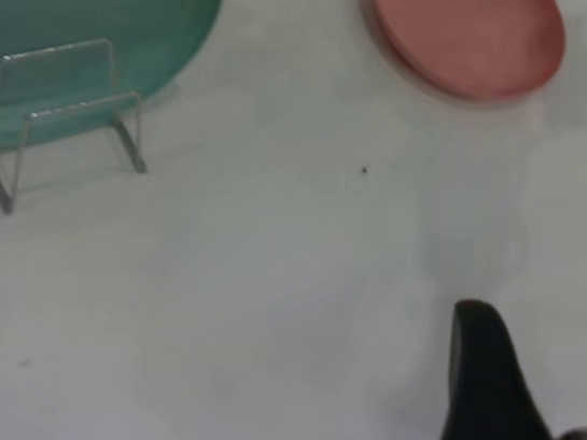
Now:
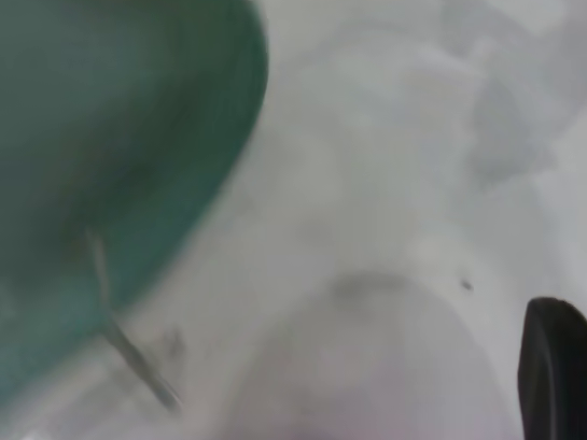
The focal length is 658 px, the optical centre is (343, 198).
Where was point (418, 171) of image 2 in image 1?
[362, 97]
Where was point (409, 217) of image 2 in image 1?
[344, 124]
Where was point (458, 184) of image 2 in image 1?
[390, 113]
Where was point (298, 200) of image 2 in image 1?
[267, 92]
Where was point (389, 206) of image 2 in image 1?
[332, 113]
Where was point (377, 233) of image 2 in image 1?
[317, 128]
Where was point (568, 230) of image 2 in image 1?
[464, 166]
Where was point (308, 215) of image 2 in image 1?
[271, 103]
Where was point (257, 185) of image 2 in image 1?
[242, 75]
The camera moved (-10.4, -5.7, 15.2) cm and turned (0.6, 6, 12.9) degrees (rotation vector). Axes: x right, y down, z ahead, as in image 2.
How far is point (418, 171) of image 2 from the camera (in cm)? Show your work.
In image 1: (362, 97)
Lens distortion: small
With the camera's turn undone = (362, 97) rotated by (-0.6, -6, -12.9) degrees = (271, 110)
Parallax in x = 271 - 418 = -147 px
Pixels from centre = 271 - 343 = -72 px
Depth = (focal length · move right - pixels from centre · move ahead) / parallax = (658 · (-10.4) - (-72) · 15.2) / (-147) = (-6843.2 - (-1094.4)) / (-147) = -5748.8 / (-147) = 39.1 cm
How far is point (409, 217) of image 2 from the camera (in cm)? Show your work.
In image 1: (344, 124)
Lens distortion: small
With the camera's turn undone = (344, 124) rotated by (-0.6, -6, -12.9) degrees = (260, 140)
Parallax in x = 260 - 409 = -149 px
Pixels from centre = 260 - 343 = -83 px
Depth = (focal length · move right - pixels from centre · move ahead) / parallax = (658 · (-10.4) - (-83) · 15.2) / (-149) = (-6843.2 - (-1261.6)) / (-149) = -5581.6 / (-149) = 37.5 cm
